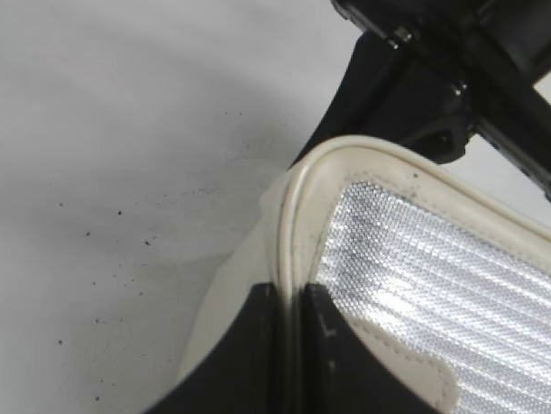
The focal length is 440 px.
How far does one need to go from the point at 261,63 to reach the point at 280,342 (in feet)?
0.670

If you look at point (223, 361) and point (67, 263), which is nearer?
point (223, 361)

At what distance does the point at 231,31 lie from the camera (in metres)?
0.268

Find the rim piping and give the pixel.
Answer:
(291,218)

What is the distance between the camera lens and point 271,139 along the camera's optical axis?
0.872ft

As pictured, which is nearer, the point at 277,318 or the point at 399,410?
the point at 399,410

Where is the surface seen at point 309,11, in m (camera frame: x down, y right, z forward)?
(-0.127, 0.022, 0.285)

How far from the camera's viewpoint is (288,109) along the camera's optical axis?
10.66 inches

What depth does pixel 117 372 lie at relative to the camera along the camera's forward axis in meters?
0.228

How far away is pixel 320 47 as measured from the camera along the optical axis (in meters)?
0.283

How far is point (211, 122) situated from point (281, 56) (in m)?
0.063

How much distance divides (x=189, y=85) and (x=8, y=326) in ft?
0.513

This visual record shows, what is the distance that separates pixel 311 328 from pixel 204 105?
0.624 feet

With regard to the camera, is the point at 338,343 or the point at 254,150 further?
the point at 254,150

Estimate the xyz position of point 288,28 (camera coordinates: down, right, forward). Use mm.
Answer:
(-113, 8, 279)

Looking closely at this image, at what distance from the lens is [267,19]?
0.276 metres

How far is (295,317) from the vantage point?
0.111 meters

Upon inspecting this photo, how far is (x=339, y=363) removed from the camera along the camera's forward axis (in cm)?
8.0
